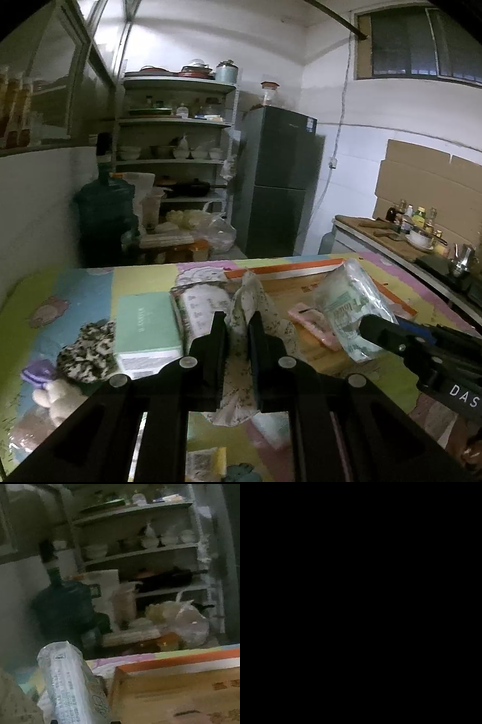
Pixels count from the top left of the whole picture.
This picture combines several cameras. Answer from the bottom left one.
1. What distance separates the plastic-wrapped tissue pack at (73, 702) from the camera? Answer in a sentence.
The camera is 11 cm from the plastic-wrapped tissue pack at (73, 702).
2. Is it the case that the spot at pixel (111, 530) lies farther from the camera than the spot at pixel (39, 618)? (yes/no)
yes
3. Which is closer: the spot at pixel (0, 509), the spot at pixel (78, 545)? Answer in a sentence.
Pretty sure it's the spot at pixel (0, 509).
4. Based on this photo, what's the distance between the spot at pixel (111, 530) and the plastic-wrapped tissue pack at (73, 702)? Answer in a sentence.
I get 213 cm.
